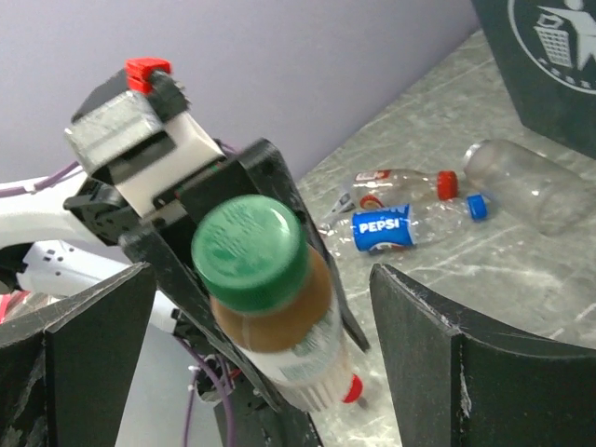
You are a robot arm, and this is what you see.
farther from camera: the spot at [185, 341] than the spot at [213, 241]? Format: JSON
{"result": true}
Depth to the spot at [42, 128], please. Use mm. Format: JSON
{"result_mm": 607}
I'm trying to figure out if the spot at [115, 118] or the spot at [66, 116] is closer to the camera. Which? Format: JSON
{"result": "spot at [115, 118]"}
How far does the spot at [56, 349] lie from the point of view of this shot in mm? Format: JSON
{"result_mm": 82}
Estimate how far from the lens the spot at [481, 80] is. Use mm. Format: JSON
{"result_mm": 689}
